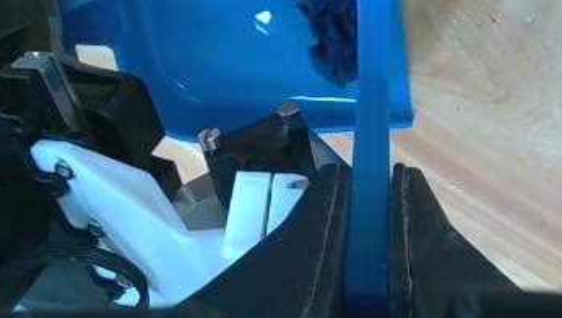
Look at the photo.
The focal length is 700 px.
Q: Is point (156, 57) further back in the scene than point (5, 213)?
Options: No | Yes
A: Yes
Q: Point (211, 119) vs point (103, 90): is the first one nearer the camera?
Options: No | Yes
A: No
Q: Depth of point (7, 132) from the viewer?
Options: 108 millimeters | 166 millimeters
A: 166 millimeters
